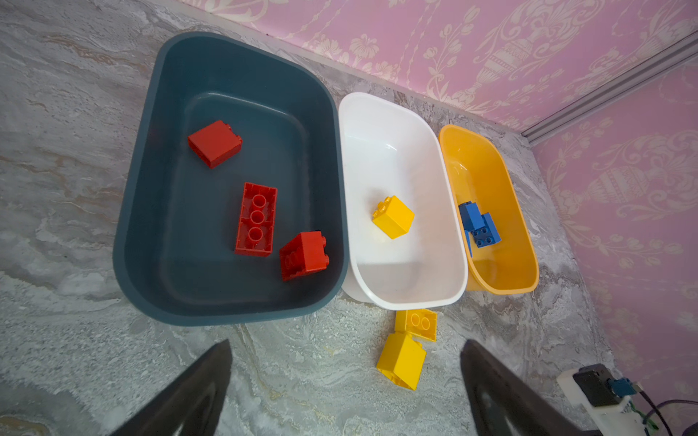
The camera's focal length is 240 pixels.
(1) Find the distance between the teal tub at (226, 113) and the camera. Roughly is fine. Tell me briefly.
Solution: 28 cm, roughly.
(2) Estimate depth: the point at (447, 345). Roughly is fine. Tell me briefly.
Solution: About 32 cm.
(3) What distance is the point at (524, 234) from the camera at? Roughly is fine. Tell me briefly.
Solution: Approximately 39 cm.
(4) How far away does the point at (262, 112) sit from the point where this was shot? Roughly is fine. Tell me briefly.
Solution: About 30 cm from the camera.
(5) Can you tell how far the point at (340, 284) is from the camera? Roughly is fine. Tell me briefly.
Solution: About 21 cm.
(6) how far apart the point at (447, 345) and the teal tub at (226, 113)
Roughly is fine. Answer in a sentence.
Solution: My estimate is 39 cm.
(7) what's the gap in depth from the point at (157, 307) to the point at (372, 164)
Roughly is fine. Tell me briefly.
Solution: Around 21 cm deeper.
